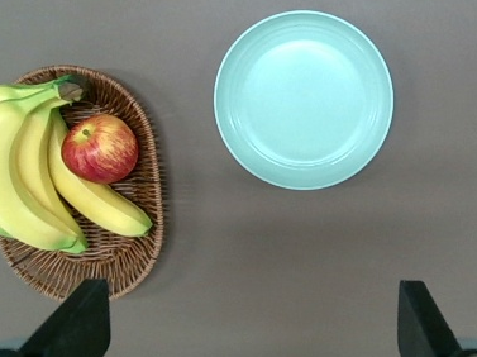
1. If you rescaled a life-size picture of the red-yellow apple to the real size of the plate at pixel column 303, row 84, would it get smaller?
No
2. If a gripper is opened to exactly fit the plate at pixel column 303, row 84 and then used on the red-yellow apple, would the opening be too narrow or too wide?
Too wide
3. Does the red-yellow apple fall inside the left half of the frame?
Yes
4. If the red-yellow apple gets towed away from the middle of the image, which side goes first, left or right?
Left
